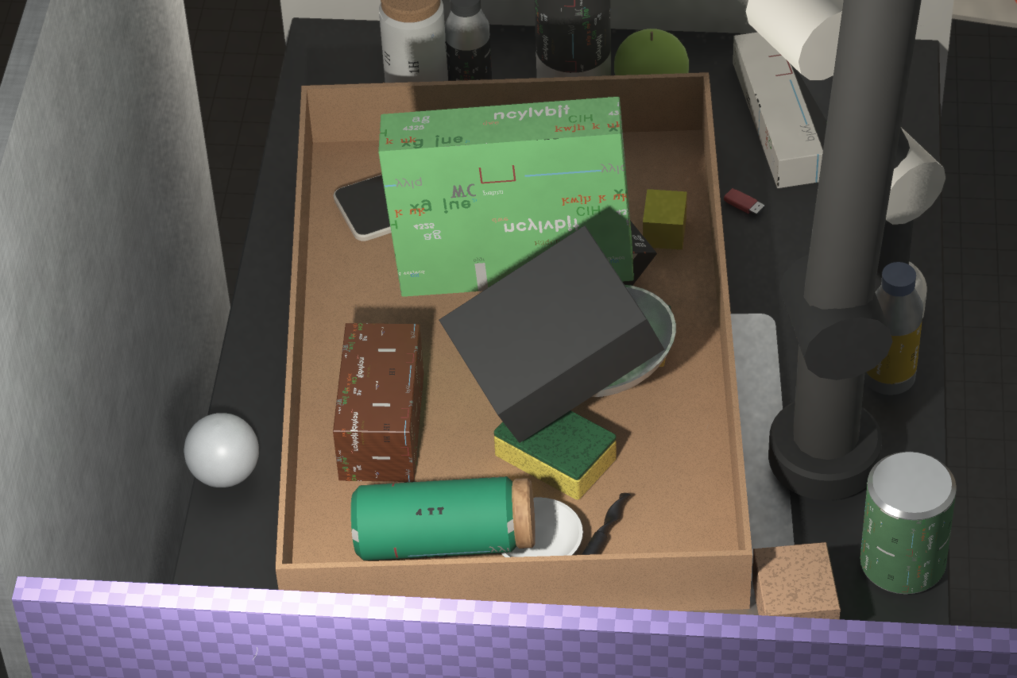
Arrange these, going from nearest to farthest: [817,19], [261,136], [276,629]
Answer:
1. [276,629]
2. [817,19]
3. [261,136]

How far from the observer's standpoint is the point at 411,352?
2.532 metres

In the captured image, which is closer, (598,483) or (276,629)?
(276,629)

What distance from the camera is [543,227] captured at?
2.552m

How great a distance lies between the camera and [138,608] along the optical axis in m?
1.951

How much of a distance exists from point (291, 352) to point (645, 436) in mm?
328

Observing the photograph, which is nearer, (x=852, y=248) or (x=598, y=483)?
(x=852, y=248)

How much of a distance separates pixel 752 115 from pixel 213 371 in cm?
76.3

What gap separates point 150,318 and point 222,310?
0.397 meters

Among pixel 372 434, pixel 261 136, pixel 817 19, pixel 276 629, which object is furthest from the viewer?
pixel 261 136

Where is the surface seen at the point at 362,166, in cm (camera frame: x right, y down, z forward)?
(-14.5, -17.1, 279.6)

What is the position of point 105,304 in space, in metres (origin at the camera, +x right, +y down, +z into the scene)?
(-0.383, -0.033, 2.681)

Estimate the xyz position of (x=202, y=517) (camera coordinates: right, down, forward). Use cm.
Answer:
(-27.2, 15.8, 250.5)

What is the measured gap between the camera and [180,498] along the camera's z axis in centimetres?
308.5

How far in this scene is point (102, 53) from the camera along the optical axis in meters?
2.626

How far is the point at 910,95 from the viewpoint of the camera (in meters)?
2.845

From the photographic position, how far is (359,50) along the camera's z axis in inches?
114.90

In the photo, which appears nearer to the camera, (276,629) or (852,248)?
(276,629)

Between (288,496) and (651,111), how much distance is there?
60.2 cm

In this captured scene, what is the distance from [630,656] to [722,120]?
3.280 ft

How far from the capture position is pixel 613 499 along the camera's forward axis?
2498mm

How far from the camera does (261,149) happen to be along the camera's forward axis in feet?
13.695

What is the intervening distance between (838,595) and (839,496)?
104 mm
